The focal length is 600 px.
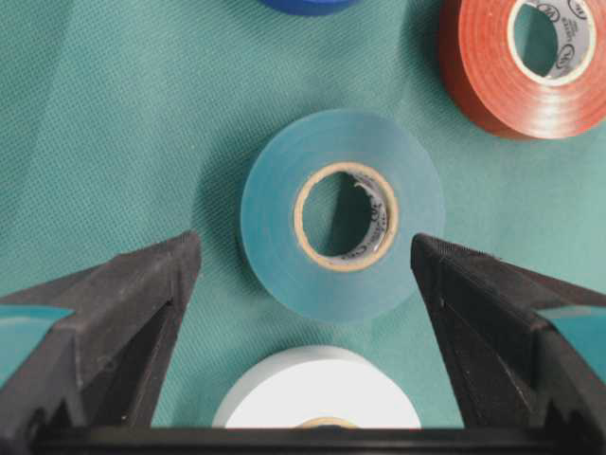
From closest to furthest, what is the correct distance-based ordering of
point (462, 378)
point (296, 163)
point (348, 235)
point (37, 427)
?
point (37, 427), point (462, 378), point (296, 163), point (348, 235)

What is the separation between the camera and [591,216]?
248mm

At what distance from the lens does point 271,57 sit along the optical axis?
0.213 meters

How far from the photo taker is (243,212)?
7.73 inches

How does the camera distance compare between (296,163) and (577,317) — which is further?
(296,163)

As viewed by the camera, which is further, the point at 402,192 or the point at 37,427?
the point at 402,192

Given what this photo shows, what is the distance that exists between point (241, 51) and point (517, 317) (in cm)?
14.3

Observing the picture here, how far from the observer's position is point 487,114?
218 millimetres

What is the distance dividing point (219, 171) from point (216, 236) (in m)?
0.023

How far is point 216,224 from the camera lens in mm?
212

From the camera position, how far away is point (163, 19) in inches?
8.00

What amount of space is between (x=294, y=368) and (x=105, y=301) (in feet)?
0.360

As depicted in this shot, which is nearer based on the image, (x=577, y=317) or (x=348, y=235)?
(x=577, y=317)

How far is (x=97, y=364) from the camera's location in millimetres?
98

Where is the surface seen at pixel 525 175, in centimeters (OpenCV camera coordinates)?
(9.3, -1.9, 24.0)

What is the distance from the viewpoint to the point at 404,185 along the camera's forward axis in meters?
0.209

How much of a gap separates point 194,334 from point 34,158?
79 millimetres

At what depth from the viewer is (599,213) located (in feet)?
0.816

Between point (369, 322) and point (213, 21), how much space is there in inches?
4.83

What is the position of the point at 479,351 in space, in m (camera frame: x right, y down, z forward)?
(0.041, 0.028, 0.133)

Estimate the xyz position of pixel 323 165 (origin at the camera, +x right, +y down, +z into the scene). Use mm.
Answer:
(10, -20, 202)

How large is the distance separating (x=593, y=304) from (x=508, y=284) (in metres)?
0.017

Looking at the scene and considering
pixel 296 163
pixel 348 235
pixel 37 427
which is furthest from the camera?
pixel 348 235
